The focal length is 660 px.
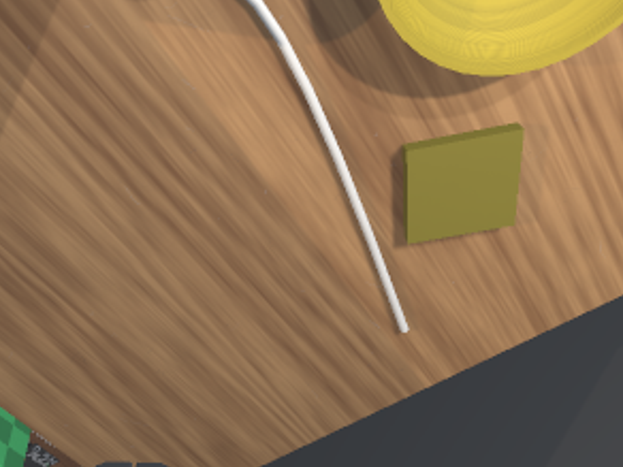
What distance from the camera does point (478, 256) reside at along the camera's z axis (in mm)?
481

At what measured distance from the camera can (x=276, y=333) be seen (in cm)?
49.0

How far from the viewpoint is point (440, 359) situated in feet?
1.74

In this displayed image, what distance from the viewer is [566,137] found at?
0.44 m

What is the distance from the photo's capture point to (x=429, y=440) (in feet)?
2.50

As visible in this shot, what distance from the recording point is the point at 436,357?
20.84 inches

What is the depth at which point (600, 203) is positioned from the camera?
473 mm

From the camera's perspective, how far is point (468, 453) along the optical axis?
28.65 inches

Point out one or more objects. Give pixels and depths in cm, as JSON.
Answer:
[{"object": "tile", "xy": [461, 182], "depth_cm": 43.4}]

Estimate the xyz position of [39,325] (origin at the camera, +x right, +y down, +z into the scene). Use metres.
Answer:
(-0.195, 0.066, 0.450)
